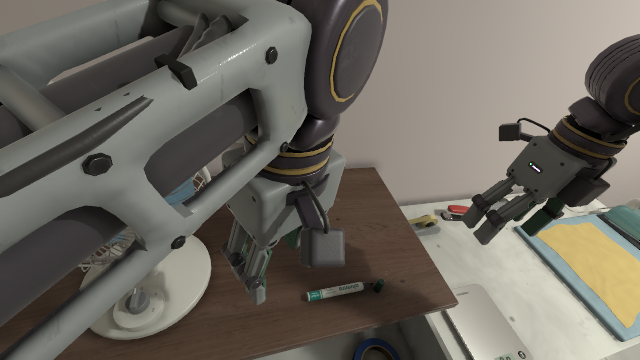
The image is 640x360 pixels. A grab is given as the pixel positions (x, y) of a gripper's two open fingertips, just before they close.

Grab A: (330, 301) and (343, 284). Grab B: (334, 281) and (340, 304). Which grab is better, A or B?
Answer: B

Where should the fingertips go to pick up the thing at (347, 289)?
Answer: [[341, 280], [346, 300]]

